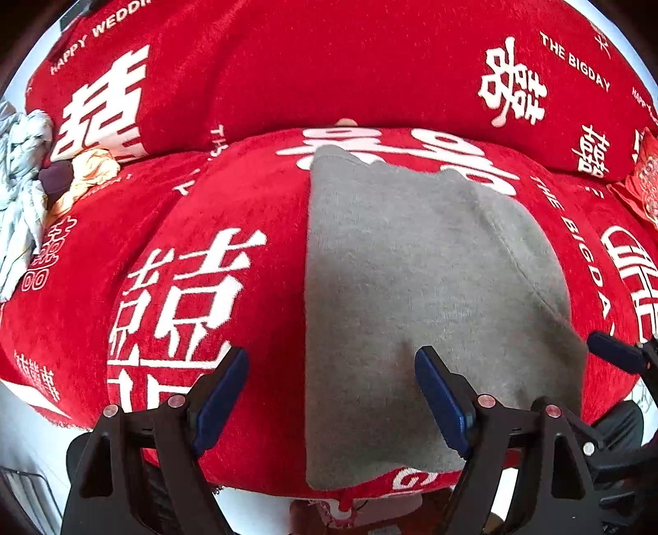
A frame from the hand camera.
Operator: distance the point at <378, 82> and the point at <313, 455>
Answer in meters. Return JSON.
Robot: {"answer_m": 0.480}
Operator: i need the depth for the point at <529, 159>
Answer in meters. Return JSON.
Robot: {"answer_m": 0.378}
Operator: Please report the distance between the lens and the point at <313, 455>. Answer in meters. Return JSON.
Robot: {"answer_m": 0.111}
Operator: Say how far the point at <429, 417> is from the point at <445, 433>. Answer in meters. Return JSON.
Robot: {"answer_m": 0.039}
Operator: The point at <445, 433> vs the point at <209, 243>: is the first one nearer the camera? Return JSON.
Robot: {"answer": true}
